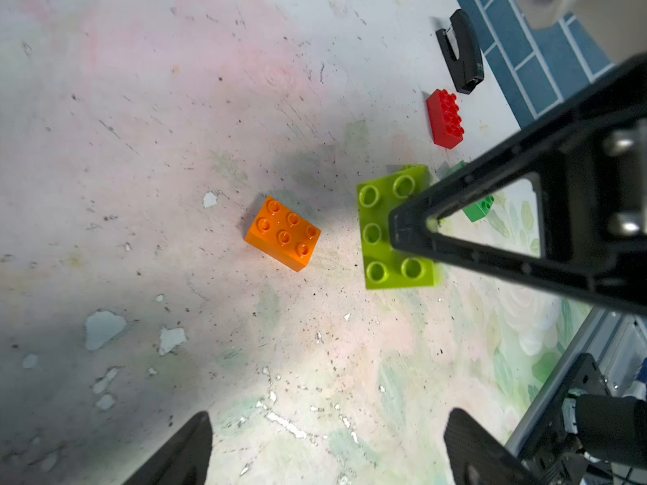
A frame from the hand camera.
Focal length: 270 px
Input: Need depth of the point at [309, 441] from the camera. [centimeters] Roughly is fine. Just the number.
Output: 18
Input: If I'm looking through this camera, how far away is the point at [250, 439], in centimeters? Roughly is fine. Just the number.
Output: 17
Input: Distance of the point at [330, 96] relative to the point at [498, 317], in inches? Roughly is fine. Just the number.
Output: 12
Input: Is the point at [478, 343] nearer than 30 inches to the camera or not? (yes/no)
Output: Yes.
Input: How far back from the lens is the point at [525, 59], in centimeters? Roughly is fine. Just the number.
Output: 50
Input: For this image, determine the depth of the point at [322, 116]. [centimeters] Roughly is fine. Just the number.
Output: 28
